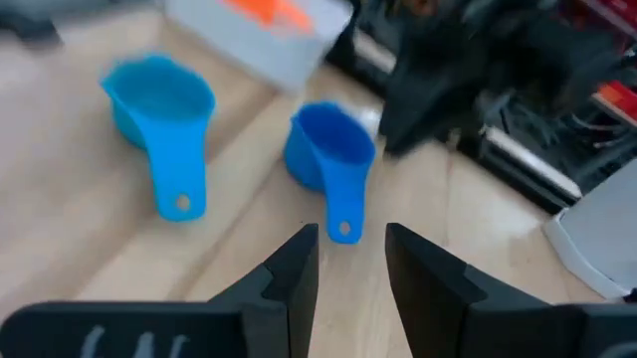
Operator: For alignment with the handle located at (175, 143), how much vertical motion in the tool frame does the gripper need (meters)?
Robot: 0.005 m up
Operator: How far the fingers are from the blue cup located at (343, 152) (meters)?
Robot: 0.200 m
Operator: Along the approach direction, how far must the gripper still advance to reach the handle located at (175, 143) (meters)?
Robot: 0.109 m
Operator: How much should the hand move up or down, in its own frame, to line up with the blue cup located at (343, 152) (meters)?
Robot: 0.026 m down
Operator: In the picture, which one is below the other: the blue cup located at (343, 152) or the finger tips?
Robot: the finger tips
